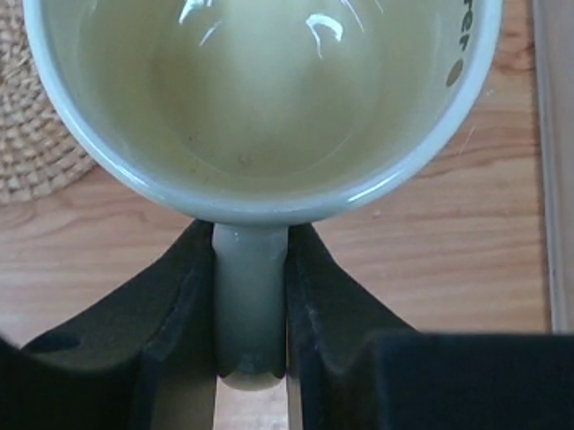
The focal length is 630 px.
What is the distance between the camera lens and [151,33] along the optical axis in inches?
5.16

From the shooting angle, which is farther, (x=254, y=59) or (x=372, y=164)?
(x=254, y=59)

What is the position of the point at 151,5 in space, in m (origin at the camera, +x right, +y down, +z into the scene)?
(-0.029, -0.044, 0.128)

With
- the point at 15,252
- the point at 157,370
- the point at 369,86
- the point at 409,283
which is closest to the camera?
the point at 157,370

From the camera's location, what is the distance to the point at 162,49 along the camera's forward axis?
0.442ft

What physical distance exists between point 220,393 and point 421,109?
17.9 centimetres

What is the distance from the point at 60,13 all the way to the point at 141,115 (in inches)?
1.17

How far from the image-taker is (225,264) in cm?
11.6

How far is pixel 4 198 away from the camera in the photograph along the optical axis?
9.34 inches

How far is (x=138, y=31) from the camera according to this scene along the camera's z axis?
12.7 centimetres

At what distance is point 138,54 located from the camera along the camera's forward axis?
0.422 feet

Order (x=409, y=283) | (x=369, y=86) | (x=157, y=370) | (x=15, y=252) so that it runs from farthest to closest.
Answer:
(x=409, y=283)
(x=15, y=252)
(x=369, y=86)
(x=157, y=370)

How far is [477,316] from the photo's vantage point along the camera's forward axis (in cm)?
27.0

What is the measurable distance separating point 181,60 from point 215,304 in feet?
0.181

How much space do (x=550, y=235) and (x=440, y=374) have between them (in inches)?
10.19

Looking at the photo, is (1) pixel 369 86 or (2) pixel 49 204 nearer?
(1) pixel 369 86

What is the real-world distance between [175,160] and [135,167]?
2.5 centimetres

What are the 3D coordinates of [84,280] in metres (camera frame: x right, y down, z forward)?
(-0.078, 0.025, 0.247)

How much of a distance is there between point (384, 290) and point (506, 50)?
11.7 centimetres

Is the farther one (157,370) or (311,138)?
(311,138)

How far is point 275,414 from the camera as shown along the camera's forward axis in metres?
0.259

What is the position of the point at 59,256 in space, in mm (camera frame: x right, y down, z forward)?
(-88, 16, 246)

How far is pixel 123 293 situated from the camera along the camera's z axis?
3.74 inches
